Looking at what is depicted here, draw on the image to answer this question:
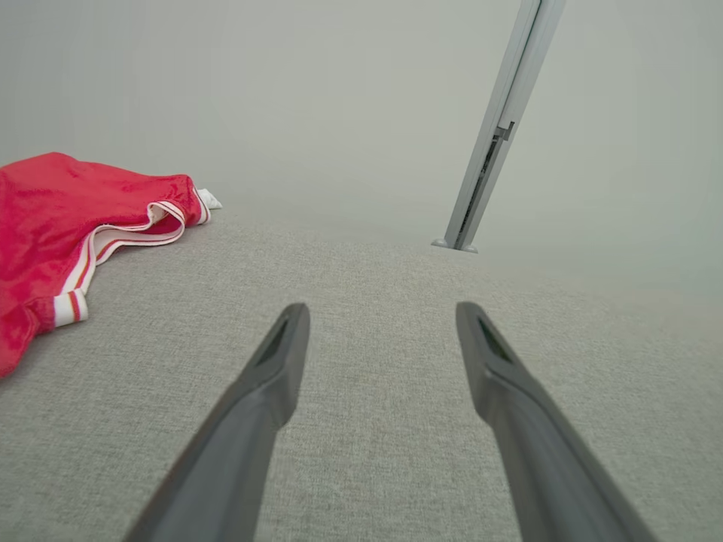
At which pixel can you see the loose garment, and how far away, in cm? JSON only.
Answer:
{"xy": [0, 248], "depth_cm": 27.3}

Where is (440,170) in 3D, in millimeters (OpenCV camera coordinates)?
(158, -200, 728)

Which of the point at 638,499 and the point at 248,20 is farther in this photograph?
the point at 248,20

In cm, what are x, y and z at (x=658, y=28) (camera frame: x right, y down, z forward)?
(50.9, -41.7, 57.3)

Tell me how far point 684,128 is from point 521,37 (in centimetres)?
38.6

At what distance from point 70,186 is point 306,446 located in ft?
0.980

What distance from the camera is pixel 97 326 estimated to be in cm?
25.1

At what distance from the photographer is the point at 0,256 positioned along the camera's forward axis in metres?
0.270

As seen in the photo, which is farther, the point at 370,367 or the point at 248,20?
the point at 248,20

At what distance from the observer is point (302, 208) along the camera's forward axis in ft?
2.546

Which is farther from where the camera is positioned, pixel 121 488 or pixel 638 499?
pixel 638 499

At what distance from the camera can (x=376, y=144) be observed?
70.2 centimetres

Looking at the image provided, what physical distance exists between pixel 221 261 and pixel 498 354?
302mm

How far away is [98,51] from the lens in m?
0.629

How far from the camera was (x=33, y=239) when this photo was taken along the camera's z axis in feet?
0.938

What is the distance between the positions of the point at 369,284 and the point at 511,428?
0.907 ft

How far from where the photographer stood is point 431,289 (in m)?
0.354

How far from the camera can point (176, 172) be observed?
0.742 meters
